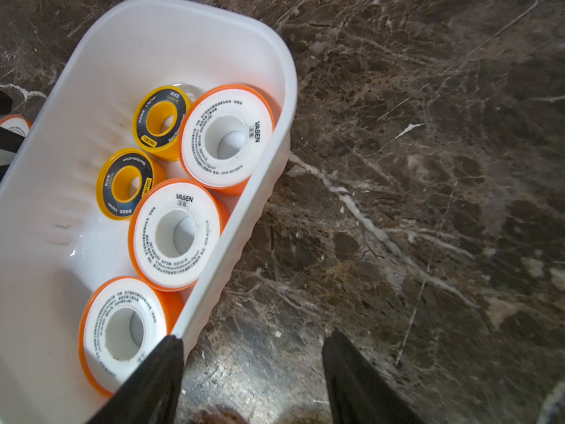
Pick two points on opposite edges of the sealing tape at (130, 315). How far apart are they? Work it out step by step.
Actual size ≈ 7.1 cm
Edge pixels: (82, 366), (153, 289)
Apparent size = sqrt((153 - 82)^2 + (366 - 289)^2) = 105 px
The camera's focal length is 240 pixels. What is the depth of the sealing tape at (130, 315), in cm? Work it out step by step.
Depth = focal length * actual size / apparent size = 240 * 7.1 / 105 = 16.2 cm
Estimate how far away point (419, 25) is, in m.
0.170
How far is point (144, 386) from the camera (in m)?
0.067
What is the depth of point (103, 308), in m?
0.168
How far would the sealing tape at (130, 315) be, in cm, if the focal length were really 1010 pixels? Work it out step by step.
Depth = focal length * actual size / apparent size = 1010 * 7.1 / 105 = 68.3 cm
